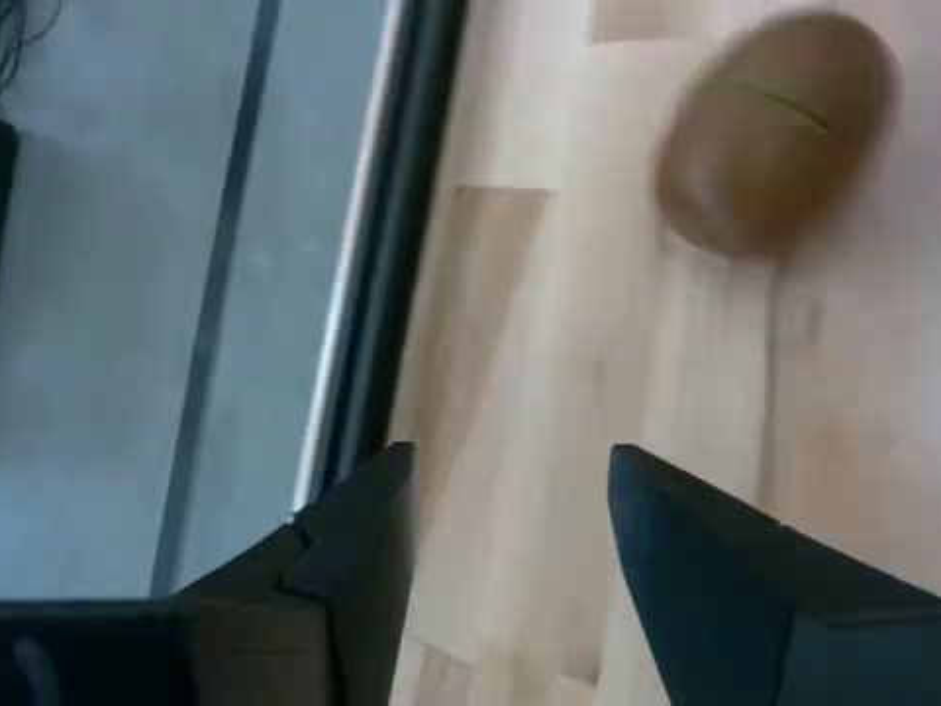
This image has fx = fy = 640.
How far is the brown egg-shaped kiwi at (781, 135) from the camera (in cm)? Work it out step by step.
Real span ≈ 4.6 cm
Endpoints: (694, 80), (851, 180)
Span in pixels = √((851 - 694)² + (180 - 80)²) = 186 px
Depth = focal length × real span / span in pixels = 640 × 4.6 / 186 = 15.8 cm
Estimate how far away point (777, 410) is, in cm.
18.7
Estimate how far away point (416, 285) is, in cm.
25.1
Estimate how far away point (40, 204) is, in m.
1.852
